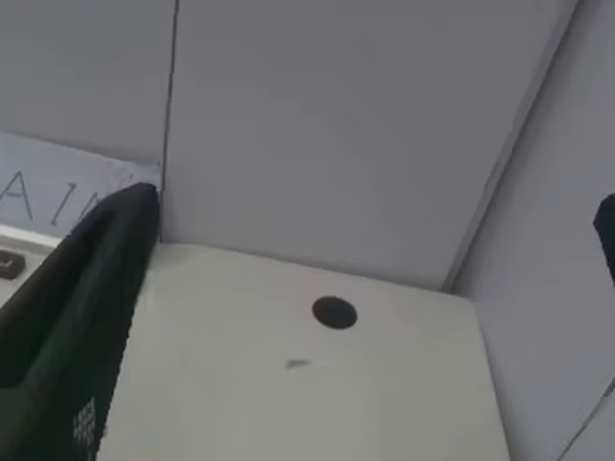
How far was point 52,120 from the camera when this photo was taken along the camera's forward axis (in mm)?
728

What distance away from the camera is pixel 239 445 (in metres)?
0.586

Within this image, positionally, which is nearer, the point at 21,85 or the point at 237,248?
the point at 21,85

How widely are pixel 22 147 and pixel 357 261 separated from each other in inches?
17.69

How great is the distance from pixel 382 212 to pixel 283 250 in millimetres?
147

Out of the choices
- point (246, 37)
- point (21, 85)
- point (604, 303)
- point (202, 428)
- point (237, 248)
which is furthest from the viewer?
point (237, 248)

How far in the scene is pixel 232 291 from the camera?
0.763m

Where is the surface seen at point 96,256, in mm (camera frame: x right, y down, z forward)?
(-36, 4, 103)

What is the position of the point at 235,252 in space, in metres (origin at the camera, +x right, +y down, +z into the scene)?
(-0.097, 0.030, 0.826)

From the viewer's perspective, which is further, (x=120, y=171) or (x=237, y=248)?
(x=237, y=248)

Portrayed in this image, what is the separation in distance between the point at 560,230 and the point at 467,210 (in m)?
0.159

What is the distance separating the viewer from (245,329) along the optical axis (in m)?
0.714

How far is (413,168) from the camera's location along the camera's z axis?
746mm

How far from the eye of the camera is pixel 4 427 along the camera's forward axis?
0.237ft

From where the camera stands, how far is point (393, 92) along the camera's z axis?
69.0cm

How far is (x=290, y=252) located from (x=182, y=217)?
0.153 meters

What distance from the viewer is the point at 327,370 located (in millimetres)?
687

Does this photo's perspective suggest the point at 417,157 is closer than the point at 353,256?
Yes

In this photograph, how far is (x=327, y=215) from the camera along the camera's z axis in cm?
78.9

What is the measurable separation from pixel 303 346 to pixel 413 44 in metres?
0.368

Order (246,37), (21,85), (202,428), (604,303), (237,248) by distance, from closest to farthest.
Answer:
1. (604,303)
2. (202,428)
3. (246,37)
4. (21,85)
5. (237,248)

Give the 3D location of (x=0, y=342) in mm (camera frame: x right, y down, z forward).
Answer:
(-43, 16, 85)
